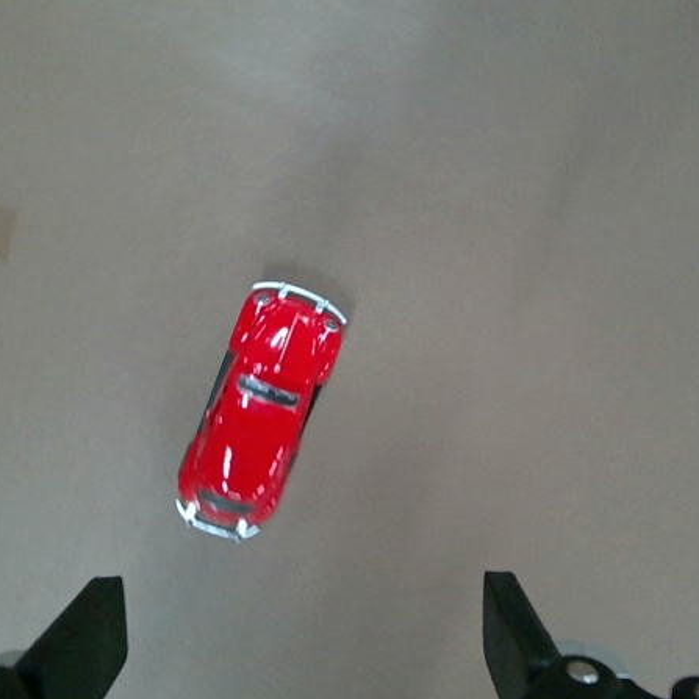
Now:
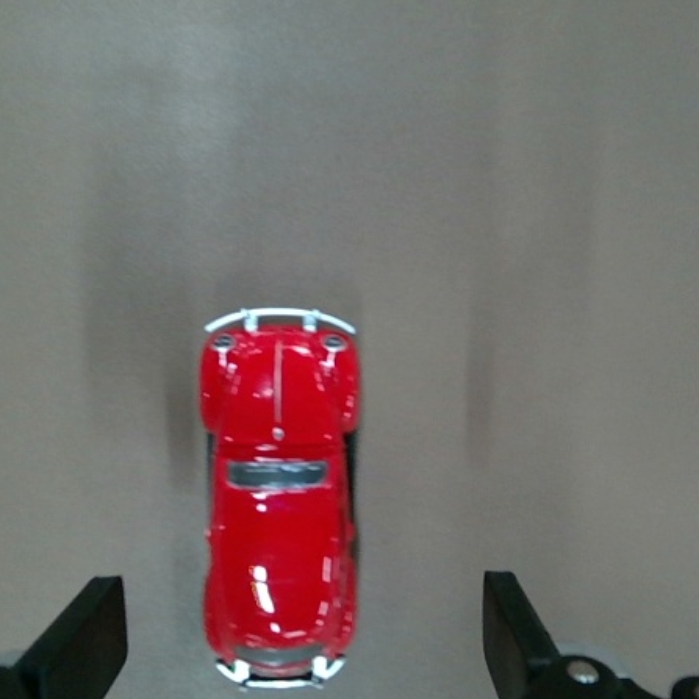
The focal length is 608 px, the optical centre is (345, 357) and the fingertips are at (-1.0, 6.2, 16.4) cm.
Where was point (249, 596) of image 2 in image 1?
[216, 462]
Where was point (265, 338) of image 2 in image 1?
[288, 306]
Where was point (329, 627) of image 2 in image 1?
[258, 503]
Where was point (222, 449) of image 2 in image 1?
[238, 365]
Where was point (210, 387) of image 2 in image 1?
[243, 324]
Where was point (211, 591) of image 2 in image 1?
[193, 451]
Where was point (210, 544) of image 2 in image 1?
[205, 422]
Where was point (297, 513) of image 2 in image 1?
[267, 421]
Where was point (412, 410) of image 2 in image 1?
[362, 386]
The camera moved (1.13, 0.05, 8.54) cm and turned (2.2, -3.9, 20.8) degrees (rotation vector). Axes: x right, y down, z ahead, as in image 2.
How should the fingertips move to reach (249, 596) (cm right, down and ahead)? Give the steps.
Same point in image 1: (216, 462)
Lens distortion: small
With the camera's turn undone = (216, 462) rotated by (-2.2, 3.9, -20.8) degrees = (306, 516)
Disparity in y = 516 − 596 = -80 px
Pixels from centre = 516 − 357 = 159 px
Depth = (focal length × move down − pixels from centre × move ahead) / disparity = (608 × 0.05 − 159 × 8.54) / (-80) = (30.4 − 1357.86) / (-80) = -1327.46 / (-80) = 16.6 cm
Right of the camera = (x − centre x) × depth / focal length = (249 − 345) × 16.6 / 608 = -2.6 cm
Down from the camera = (y − centre y) × depth / focal length = (596 − 357) × 16.6 / 608 = 6.5 cm
Offset = (right, down, depth) − fingertips = (-2.6, 6.5, 16.6) − (-1.0, 6.2, 16.4) = (-1.6, 0.3, 0.2) cm
Between the fingers? yes
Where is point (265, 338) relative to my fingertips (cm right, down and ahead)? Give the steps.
Same point in image 1: (288, 306)
Lens distortion: small
With the camera's turn undone = (288, 306) rotated by (-2.2, 3.9, -20.8) degrees = (319, 345)
Disparity in x = 319 − 265 = 54 px
Pixels from centre = 319 − 345 = -26 px
Depth = (focal length × move right − pixels from centre × move ahead) / disparity = (608 × 1.13 − (-26) × 8.54) / 54 = (687.04 − (-222.04)) / 54 = 909.08 / 54 = 16.8 cm
Right of the camera = (x − centre x) × depth / focal length = (265 − 345) × 16.8 / 608 = -2.2 cm
Down from the camera = (y − centre y) × depth / focal length = (338 − 357) × 16.8 / 608 = -0.5 cm
Offset = (right, down, depth) − fingertips = (-2.2, -0.5, 16.8) − (-1.0, 6.2, 16.4) = (-1.2, -6.7, 0.4) cm
Between the fingers? no
